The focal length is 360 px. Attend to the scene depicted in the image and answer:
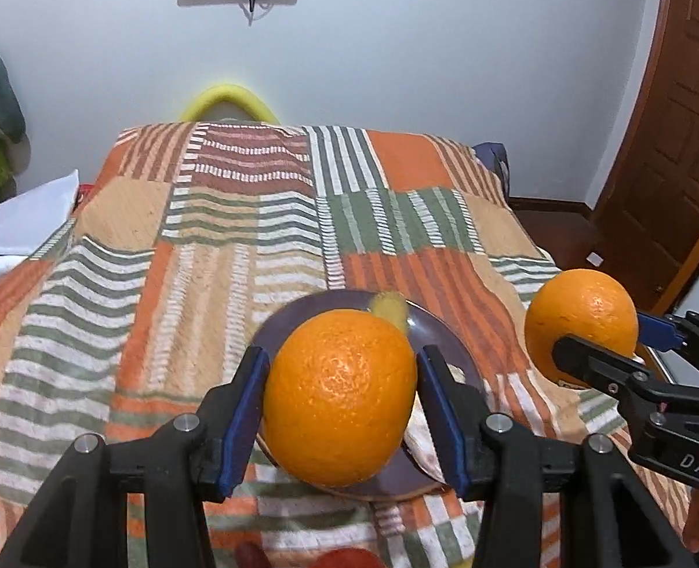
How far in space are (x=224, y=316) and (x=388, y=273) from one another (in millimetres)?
180

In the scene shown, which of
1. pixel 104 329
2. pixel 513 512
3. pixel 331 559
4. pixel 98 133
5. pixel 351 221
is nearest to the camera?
pixel 513 512

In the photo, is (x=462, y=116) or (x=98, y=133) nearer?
(x=98, y=133)

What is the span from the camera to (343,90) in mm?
1185

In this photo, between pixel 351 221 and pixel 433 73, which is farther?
pixel 433 73

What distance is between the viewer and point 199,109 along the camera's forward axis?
1070 millimetres

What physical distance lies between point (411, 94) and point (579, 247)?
1201 millimetres

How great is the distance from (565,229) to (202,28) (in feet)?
6.576

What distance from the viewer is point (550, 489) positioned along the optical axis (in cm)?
6.4

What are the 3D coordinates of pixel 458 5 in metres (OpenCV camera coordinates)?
(0.419, -1.046, 1.001)

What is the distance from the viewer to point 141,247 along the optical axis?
0.348 metres

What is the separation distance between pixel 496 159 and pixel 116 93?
149.7 centimetres

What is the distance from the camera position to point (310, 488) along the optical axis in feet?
0.695

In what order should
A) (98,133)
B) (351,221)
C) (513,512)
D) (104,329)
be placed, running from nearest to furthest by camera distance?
(513,512) → (104,329) → (351,221) → (98,133)

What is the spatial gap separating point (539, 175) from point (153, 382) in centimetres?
197.2

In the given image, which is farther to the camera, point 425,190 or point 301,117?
point 301,117

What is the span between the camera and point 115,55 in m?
0.847

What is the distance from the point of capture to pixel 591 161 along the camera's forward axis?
1.682 m

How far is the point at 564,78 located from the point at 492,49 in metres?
0.476

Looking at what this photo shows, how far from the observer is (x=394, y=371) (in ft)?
0.351

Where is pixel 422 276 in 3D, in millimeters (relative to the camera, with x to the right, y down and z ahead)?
(80, -8, 387)

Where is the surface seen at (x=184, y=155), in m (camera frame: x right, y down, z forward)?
(-0.237, -0.181, 0.446)

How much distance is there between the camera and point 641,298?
1.423 metres
